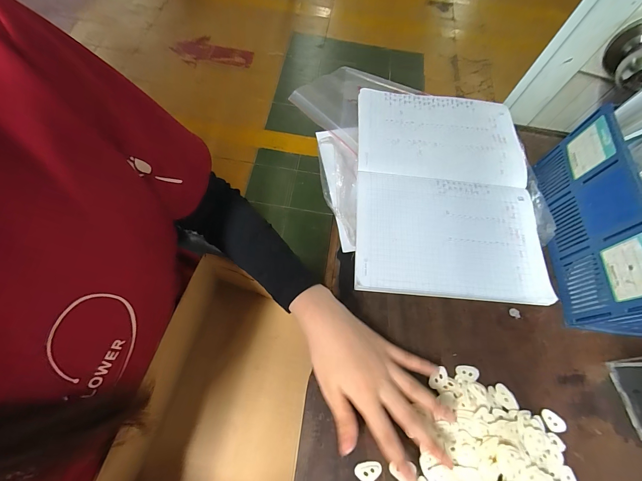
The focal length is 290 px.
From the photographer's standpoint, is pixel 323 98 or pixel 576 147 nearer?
pixel 576 147

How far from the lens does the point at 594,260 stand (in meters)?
0.34

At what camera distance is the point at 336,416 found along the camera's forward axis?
284 mm

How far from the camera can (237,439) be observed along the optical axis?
41.4cm

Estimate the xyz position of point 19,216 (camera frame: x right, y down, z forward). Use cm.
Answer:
(-18.4, -1.5, 17.9)

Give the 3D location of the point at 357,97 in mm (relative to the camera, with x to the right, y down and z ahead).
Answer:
(60, -235, 481)

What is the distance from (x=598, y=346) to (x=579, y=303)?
6.1 centimetres

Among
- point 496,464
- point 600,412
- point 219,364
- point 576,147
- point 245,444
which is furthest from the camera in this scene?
point 219,364

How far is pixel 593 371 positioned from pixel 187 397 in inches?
21.00

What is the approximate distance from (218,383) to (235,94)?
1.35m

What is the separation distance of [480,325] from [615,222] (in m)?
0.18

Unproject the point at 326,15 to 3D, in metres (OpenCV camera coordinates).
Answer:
(0.028, -1.178, 1.533)

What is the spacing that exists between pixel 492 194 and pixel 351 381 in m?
0.32

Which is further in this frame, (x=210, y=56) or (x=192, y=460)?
(x=210, y=56)

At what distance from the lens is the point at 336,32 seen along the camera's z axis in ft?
6.55

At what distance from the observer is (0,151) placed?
17.1 cm

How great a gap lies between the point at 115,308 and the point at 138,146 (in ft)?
0.45

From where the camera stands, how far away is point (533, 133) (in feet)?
1.59

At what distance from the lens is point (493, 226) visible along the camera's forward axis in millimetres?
396

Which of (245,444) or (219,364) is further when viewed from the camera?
(219,364)

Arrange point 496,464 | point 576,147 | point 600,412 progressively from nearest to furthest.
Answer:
point 496,464 < point 600,412 < point 576,147

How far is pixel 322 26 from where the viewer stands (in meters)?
1.60

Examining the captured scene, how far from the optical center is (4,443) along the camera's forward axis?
179mm
